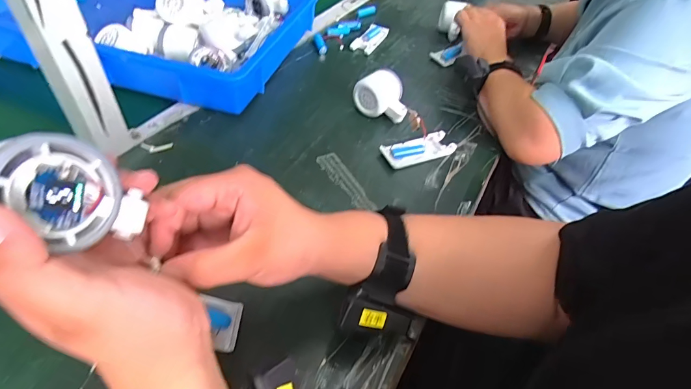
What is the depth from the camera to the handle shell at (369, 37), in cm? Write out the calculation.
Opposite edges: (378, 25), (353, 51)
Real span parallel to the image plane ≈ 7.1 cm
Span in the image = √((378 − 353)² + (51 − 25)²) = 36 px
Focal length ≈ 390 px
Distance = focal length × real span / span in the image = 390 × 7.1 / 36 = 76.9 cm
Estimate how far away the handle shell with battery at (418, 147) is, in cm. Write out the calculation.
Opposite edges: (385, 160), (454, 142)
Real span parallel to the image plane ≈ 10.0 cm
Span in the image = √((454 − 385)² + (160 − 142)²) = 71 px
Distance = focal length × real span / span in the image = 390 × 10.0 / 71 = 54.9 cm
